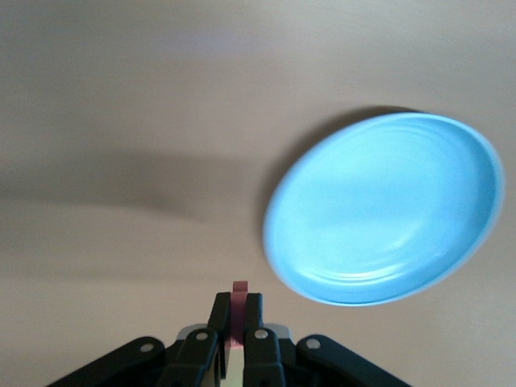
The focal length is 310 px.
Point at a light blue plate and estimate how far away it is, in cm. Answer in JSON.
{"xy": [393, 201], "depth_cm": 27.7}
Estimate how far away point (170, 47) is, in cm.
20.2
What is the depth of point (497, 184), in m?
0.248
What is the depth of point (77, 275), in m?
0.295
